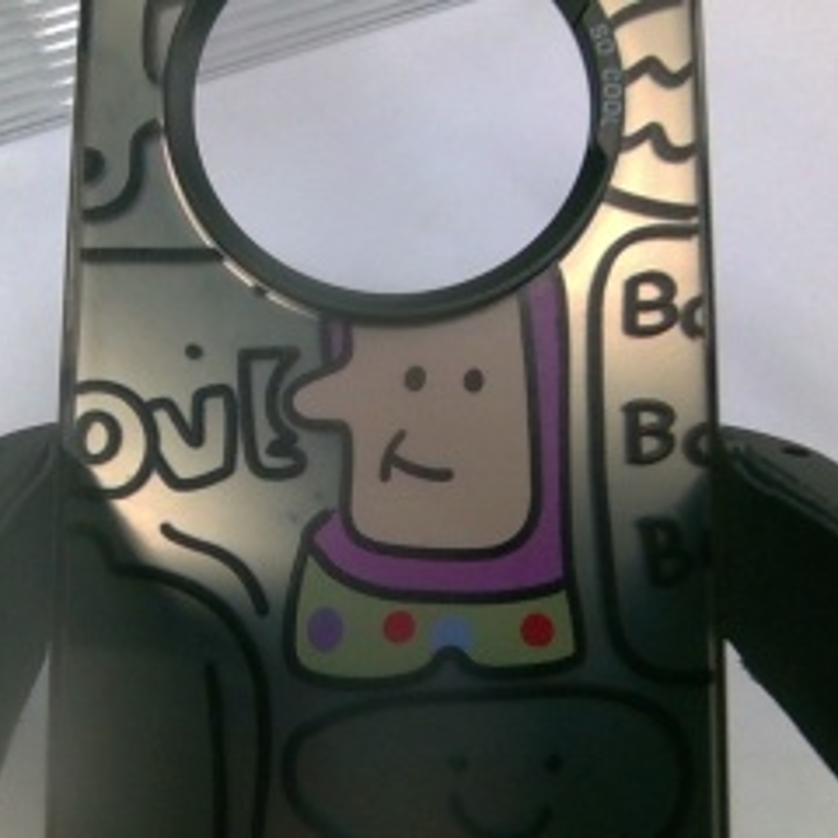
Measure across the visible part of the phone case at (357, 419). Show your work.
True size ~ 6.6 cm
Opposite edges: (64, 419), (710, 419)
Apparent size = 710 - 64 = 646 px
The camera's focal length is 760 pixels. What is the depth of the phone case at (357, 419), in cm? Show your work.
Distance from the camera = focal length * true size / apparent size = 760 * 6.6 / 646 = 7.8 cm
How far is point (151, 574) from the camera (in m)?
0.08
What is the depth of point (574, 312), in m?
0.08
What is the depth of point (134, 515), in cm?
7.8
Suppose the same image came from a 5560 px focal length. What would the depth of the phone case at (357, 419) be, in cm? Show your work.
Distance from the camera = focal length * true size / apparent size = 5560 * 6.6 / 646 = 56.8 cm
